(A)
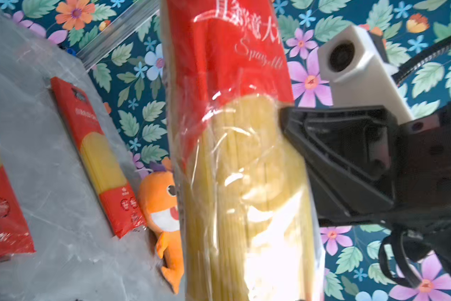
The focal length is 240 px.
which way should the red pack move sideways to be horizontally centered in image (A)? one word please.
Right.

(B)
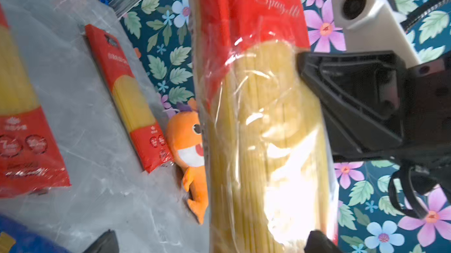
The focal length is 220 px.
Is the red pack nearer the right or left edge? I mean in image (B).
Left.

